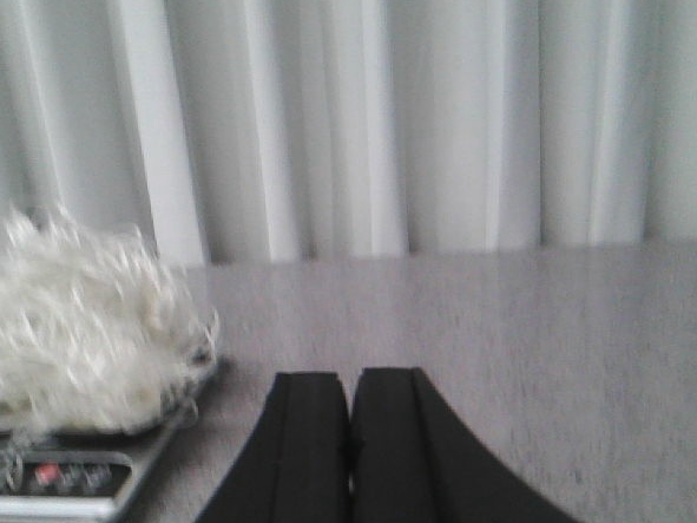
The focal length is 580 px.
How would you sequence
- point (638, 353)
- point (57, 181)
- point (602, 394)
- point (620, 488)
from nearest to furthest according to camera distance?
point (620, 488) → point (602, 394) → point (638, 353) → point (57, 181)

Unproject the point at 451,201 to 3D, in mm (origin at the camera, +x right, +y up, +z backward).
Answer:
(128, 75, -730)

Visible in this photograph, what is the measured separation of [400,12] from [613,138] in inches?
11.21

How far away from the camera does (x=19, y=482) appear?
0.31 metres

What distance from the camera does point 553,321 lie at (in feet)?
1.67

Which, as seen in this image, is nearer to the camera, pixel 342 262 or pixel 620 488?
pixel 620 488

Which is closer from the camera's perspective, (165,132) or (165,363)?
(165,363)

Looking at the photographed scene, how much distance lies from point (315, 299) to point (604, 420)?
1.020ft

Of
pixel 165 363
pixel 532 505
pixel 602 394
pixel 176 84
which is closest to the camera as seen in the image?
pixel 532 505

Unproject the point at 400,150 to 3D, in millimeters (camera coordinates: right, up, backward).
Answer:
(62, 133, -697)

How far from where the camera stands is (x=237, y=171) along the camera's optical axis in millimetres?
736

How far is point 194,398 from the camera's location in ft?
1.28

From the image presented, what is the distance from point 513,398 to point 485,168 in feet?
1.26

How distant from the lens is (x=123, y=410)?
0.34 metres

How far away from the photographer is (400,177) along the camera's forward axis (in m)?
0.71

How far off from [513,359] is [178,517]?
26.3 centimetres

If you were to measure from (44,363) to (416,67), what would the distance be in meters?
0.53

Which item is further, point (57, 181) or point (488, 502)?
point (57, 181)

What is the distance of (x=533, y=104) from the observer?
0.68 meters

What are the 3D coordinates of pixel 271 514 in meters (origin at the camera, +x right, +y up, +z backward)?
(-0.009, -0.031, -0.071)

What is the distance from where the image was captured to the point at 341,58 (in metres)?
0.68

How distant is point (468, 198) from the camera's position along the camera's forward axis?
72.6 centimetres

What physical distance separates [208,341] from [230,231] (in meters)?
0.34
